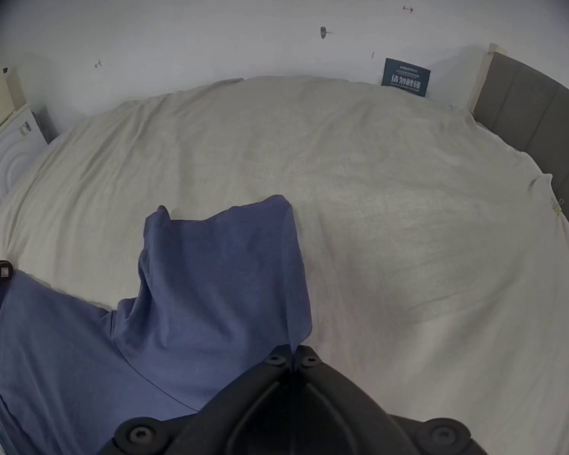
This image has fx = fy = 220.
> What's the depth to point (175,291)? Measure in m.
0.145 m
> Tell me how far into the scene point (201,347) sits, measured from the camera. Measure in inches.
5.0 in
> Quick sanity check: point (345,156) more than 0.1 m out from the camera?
Yes
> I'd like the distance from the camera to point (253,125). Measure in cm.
35.3 cm
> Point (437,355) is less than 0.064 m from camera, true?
No
